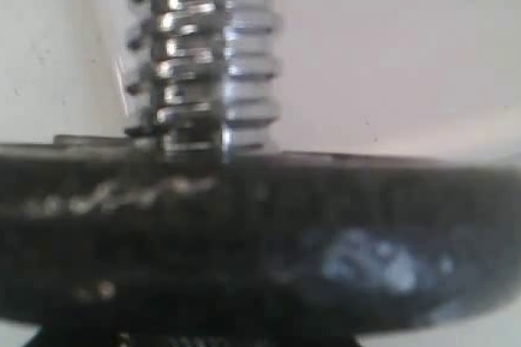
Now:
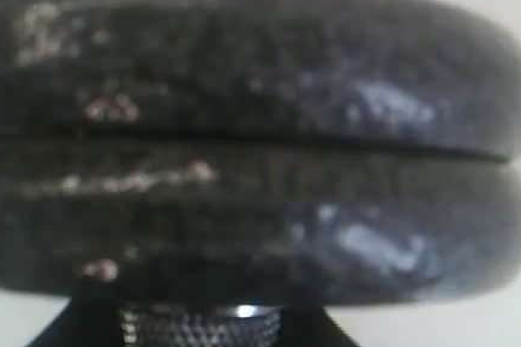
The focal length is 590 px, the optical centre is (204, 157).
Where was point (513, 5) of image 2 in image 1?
[506, 22]
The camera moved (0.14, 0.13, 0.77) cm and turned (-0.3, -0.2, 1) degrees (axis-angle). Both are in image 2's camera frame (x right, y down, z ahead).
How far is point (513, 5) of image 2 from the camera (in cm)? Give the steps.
Match in image 1: (506, 22)
Lens distortion: small
Without the rotation = (506, 22) rotated by (0.3, 0.2, -1) degrees = (507, 13)
Parallax in y = 13 - 5 = 8 px, too small to triangulate
Depth by eye: about 25.0 cm
